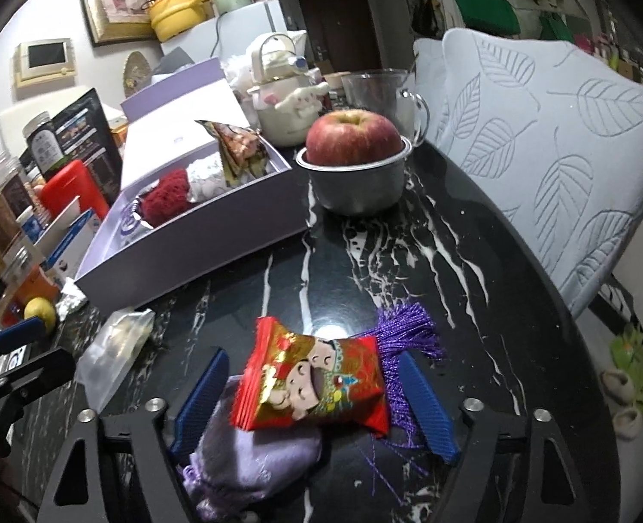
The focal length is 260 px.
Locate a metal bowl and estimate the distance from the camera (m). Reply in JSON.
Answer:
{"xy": [357, 190], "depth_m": 0.194}

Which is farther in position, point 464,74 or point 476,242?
point 464,74

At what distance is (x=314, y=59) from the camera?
9.302 ft

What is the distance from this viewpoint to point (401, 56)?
239.0cm

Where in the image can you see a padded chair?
[547, 156]

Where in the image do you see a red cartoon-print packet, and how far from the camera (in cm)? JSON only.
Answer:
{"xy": [316, 383], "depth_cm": 9.2}

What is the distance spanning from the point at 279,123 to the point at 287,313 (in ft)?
1.02

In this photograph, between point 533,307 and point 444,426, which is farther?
point 533,307

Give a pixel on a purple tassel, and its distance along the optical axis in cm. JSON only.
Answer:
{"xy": [410, 332], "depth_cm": 13.5}

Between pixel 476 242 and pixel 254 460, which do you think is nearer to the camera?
pixel 254 460

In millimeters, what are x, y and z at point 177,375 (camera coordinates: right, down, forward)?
(-97, 75, 146)

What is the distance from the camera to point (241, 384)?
9.4 cm

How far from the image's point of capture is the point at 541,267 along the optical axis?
0.500 ft

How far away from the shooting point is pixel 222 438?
0.09 m

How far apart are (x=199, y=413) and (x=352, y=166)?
173 mm

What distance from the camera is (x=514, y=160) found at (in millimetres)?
277

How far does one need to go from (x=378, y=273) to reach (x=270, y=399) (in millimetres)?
117

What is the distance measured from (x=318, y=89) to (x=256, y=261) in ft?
0.96

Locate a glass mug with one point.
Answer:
[380,91]

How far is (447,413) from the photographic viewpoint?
66 mm

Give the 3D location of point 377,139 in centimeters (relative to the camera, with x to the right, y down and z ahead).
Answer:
(4.1, -8.9, 17.6)

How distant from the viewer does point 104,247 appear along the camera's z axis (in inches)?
8.86

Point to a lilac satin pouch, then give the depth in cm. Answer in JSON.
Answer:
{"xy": [256, 461], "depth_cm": 8.0}
